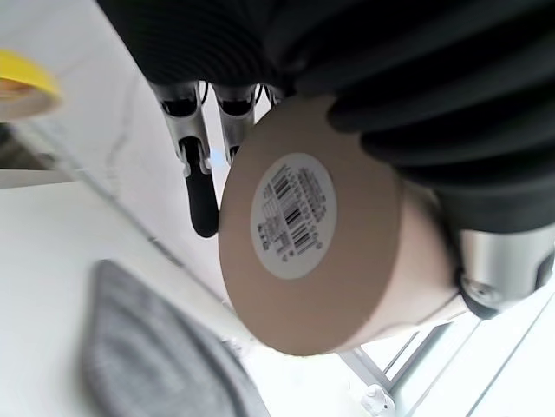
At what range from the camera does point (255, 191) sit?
0.104 meters

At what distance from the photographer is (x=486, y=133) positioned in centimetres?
4.7

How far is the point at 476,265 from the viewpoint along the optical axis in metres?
0.071

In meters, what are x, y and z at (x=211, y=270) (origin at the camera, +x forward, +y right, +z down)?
(0.731, -0.189, 0.124)

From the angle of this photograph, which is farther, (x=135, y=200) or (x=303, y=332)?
(x=135, y=200)

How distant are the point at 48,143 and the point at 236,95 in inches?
23.72

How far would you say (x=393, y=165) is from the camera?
0.207ft

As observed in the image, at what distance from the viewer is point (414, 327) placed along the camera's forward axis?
0.083 m

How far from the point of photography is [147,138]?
2.034ft

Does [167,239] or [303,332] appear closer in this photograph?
[303,332]

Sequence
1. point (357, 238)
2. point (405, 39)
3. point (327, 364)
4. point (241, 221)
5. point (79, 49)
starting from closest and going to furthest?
1. point (405, 39)
2. point (357, 238)
3. point (241, 221)
4. point (79, 49)
5. point (327, 364)

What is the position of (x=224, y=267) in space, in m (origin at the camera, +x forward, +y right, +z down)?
(0.120, -0.025, 0.019)

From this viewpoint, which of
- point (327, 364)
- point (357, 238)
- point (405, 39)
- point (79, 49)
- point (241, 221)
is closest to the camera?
point (405, 39)

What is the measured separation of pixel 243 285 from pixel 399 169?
72 mm

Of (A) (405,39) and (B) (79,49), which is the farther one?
(B) (79,49)

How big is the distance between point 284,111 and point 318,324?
0.070 m

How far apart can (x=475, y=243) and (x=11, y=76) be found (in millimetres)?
345

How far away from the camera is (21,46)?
0.508 m

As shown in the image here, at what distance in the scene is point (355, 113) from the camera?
2.29 inches

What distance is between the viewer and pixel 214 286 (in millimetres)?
741

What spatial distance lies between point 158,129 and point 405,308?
2.231 ft

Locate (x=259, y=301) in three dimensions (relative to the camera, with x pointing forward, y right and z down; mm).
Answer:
(99, -8, 28)

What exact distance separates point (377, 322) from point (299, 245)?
0.031 meters
